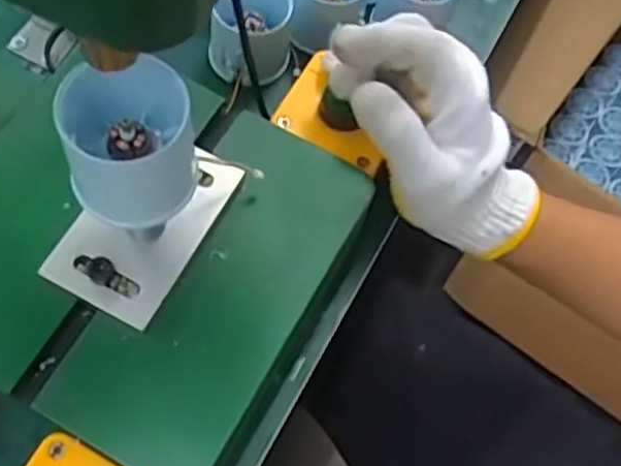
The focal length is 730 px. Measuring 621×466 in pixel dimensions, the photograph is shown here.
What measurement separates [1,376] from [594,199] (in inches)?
27.53

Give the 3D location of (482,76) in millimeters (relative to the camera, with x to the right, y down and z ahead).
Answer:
(93, -85, 404)

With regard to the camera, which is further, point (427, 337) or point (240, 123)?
point (427, 337)

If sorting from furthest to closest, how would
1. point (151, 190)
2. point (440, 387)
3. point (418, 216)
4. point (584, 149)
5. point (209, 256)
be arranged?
point (584, 149)
point (440, 387)
point (418, 216)
point (209, 256)
point (151, 190)

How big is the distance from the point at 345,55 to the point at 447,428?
0.30 meters

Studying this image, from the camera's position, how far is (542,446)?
0.54 metres

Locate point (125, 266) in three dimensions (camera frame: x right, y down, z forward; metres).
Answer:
(-0.090, 0.016, 0.348)

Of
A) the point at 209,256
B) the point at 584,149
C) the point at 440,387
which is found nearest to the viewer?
the point at 209,256

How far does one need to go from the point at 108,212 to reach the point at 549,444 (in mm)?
395

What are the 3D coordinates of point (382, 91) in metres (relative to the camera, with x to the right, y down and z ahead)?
(0.037, -0.073, 0.377)

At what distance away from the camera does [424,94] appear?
0.39 meters

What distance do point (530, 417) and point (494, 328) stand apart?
0.35m

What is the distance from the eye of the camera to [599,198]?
2.774 ft

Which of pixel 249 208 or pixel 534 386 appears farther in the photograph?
pixel 534 386

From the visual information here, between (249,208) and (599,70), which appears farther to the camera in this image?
(599,70)

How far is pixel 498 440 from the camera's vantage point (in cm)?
54.2

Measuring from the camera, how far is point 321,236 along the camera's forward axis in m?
0.38

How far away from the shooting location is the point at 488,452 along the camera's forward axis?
0.53 metres

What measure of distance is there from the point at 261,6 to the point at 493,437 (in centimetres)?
34.8

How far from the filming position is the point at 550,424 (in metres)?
0.57

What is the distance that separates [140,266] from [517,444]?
333 mm

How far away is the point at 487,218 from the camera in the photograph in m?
0.43

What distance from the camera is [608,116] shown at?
1.17m
